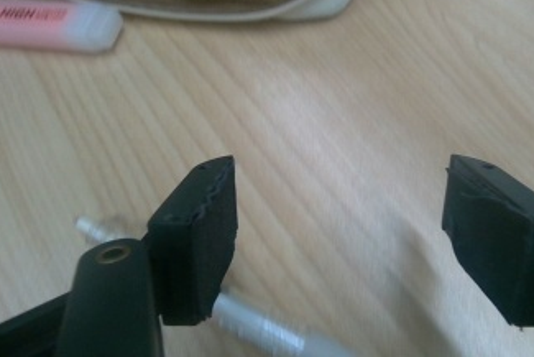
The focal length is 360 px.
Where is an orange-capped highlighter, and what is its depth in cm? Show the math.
Location: (45, 23)
Endpoints: (40, 47), (43, 1)
Size in the image = √((43 - 40)² + (47 - 1)²) = 46 px
Actual size ≈ 2.4 cm
Depth = focal length · actual size / size in the image = 360 · 2.4 / 46 = 18.8 cm
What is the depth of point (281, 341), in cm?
10.9
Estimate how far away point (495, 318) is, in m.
0.12
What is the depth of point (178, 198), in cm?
7.5
